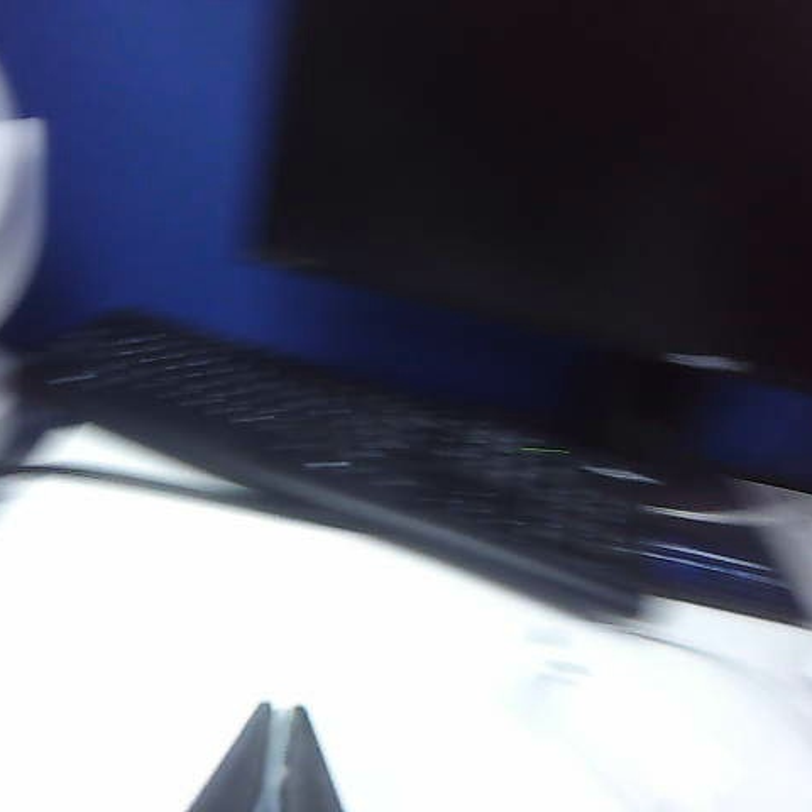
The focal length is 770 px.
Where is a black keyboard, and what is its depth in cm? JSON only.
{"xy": [460, 486], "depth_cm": 49.5}
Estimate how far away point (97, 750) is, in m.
0.313
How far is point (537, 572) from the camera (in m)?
0.449
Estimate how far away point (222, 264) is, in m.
0.628
